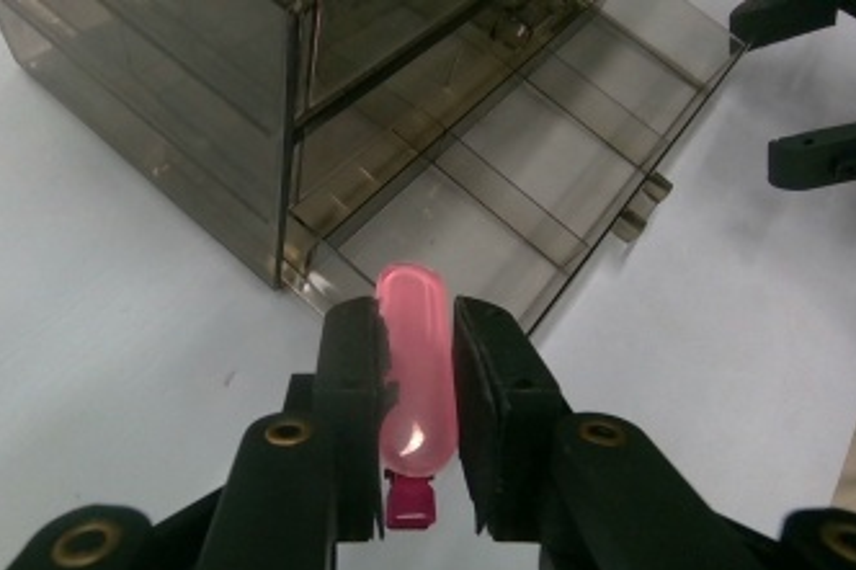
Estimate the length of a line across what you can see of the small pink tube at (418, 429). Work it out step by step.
Actual size ≈ 5.0 cm
Edges: (415, 266), (420, 526)
Size in the image = √((420 - 415)² + (526 - 266)²) = 260 px
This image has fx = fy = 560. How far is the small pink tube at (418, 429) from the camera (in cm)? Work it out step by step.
Distance = focal length · actual size / size in the image = 560 · 5.0 / 260 = 10.8 cm
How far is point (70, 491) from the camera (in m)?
0.149
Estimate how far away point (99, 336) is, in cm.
16.8
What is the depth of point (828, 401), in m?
0.208
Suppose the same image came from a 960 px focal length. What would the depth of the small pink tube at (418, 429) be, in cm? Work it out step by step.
Distance = focal length · actual size / size in the image = 960 · 5.0 / 260 = 18.5 cm
